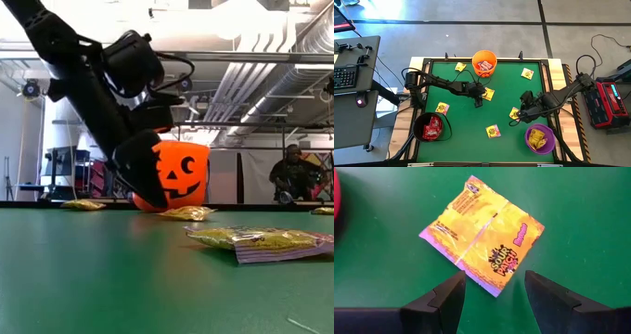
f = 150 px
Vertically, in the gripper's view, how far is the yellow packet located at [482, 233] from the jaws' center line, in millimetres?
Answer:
26 up
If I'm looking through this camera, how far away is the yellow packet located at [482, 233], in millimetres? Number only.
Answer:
129
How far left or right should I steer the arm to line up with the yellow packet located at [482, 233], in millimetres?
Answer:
11 left
